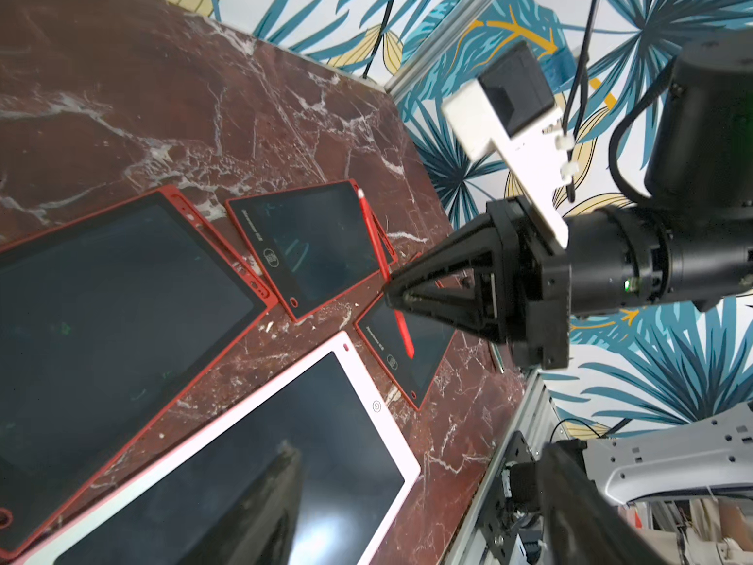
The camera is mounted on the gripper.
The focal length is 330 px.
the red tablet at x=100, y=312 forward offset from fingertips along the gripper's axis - 14 centimetres.
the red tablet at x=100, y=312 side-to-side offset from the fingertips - Left 23 centimetres.
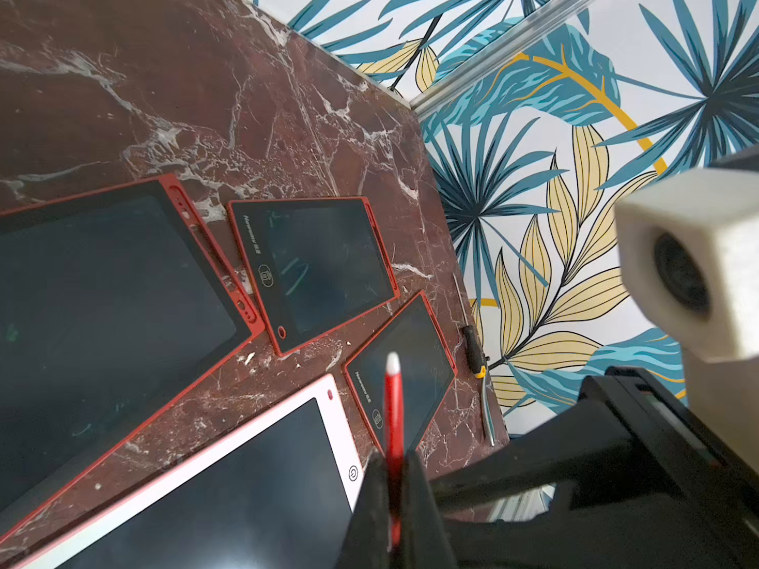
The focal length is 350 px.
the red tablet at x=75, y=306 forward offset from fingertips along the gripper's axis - 12 centimetres.
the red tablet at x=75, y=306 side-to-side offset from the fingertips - Left 20 centimetres.
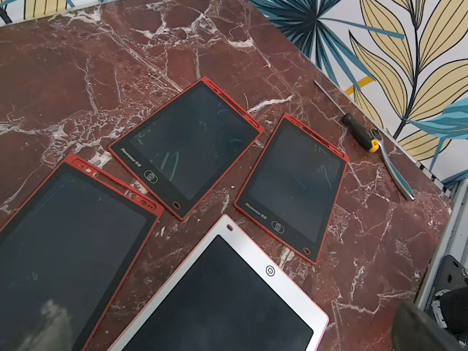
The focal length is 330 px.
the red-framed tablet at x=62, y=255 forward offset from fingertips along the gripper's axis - 20 centimetres.
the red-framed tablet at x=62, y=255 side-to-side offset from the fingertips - Left 19 centimetres.
